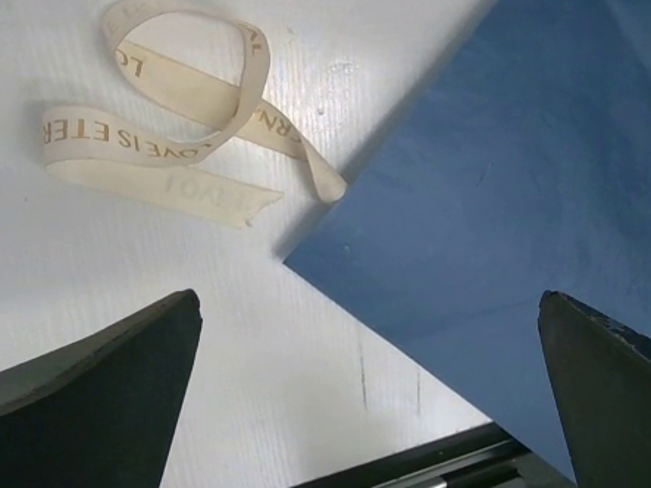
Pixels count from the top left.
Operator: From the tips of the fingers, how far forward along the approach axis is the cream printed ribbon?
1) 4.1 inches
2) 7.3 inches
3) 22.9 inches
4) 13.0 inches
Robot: 1
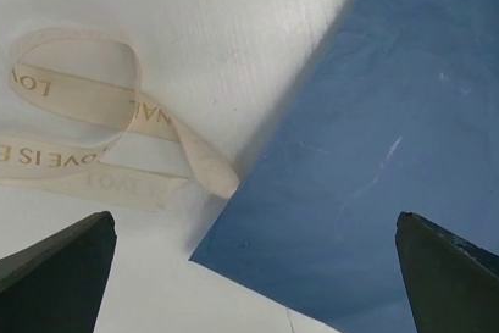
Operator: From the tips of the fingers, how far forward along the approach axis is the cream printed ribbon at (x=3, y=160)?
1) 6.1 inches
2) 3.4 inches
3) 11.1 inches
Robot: 2
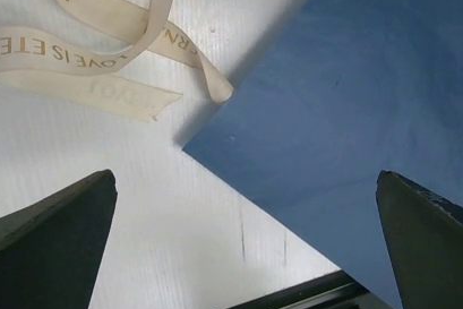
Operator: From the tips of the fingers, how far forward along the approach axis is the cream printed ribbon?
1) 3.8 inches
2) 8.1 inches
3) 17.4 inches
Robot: 1
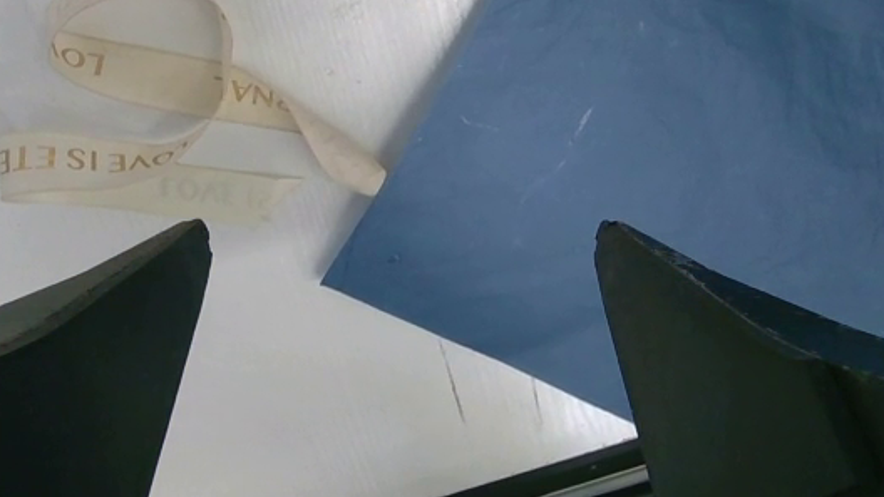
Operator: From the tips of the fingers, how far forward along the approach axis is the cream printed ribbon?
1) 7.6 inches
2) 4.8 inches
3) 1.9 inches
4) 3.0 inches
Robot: 4
